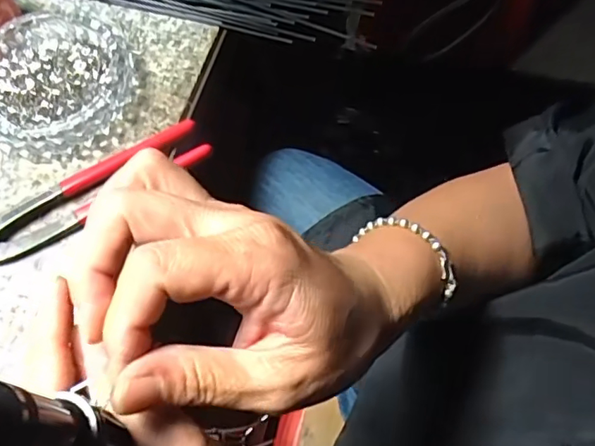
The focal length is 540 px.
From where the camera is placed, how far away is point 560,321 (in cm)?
28.0

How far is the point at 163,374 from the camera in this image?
0.16 metres

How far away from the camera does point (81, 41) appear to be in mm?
417

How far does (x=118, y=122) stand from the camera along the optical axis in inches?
15.93

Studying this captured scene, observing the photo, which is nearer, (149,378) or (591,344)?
(149,378)

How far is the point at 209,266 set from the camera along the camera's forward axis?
162mm

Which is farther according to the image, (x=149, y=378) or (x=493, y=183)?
(x=493, y=183)

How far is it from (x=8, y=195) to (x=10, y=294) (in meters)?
0.08

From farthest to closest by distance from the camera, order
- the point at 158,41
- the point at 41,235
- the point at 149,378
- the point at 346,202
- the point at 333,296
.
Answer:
1. the point at 346,202
2. the point at 158,41
3. the point at 41,235
4. the point at 333,296
5. the point at 149,378

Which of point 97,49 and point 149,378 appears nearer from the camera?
point 149,378

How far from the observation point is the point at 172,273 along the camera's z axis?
0.517ft

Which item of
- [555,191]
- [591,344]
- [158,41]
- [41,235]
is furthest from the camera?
[158,41]

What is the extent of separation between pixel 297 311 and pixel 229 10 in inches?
13.87

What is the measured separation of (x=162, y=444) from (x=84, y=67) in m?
0.34

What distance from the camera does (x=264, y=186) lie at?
1.877ft

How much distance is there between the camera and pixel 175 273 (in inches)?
6.22

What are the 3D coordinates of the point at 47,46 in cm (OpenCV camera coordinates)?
(-20.4, -14.5, 41.9)

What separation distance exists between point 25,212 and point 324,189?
0.29 metres

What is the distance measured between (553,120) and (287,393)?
263 mm

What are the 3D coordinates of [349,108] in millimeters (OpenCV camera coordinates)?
(119, -270, 1285)

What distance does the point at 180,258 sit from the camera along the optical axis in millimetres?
160

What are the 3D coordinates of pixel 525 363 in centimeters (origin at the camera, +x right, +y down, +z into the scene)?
(11.6, 7.2, 29.4)

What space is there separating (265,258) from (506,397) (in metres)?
0.19
